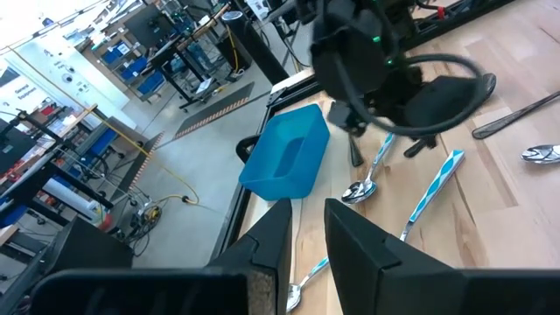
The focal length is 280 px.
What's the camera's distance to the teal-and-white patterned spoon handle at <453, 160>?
~35.8 cm.

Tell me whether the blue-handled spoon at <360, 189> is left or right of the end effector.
Right.

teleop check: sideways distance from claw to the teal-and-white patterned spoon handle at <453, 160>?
Right by 20.7 cm.

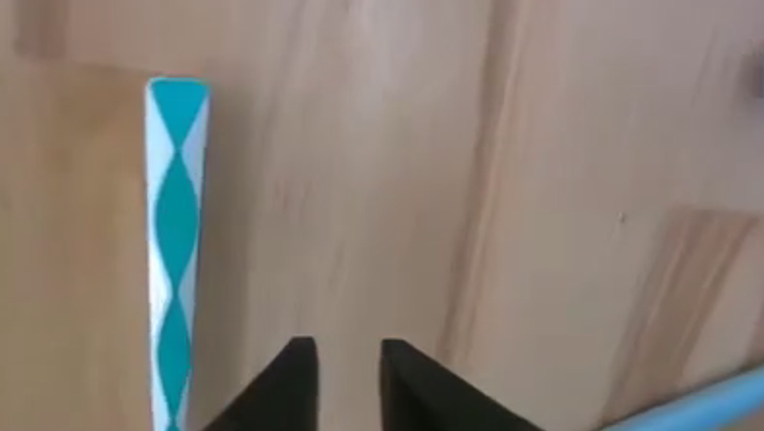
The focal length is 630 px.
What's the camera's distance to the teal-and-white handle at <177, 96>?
~14.6 cm.

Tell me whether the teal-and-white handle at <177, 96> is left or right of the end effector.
Left.

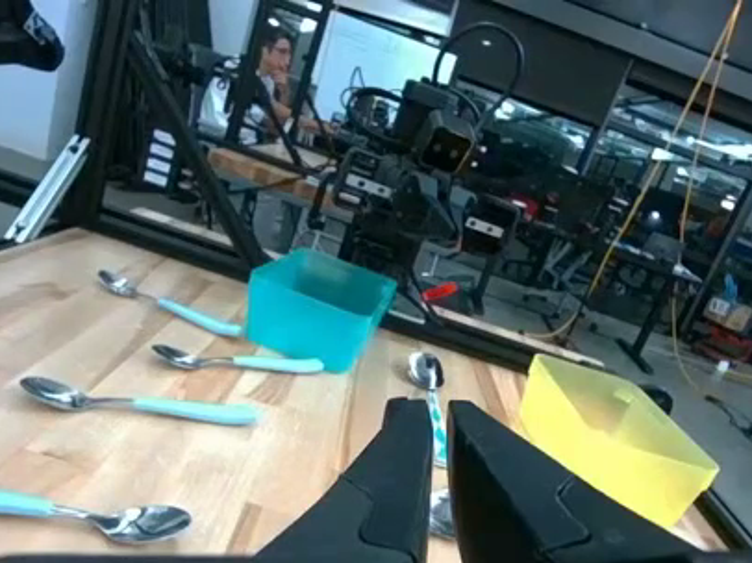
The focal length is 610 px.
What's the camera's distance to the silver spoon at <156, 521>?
~31.5 cm.

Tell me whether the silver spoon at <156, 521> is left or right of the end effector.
Left.

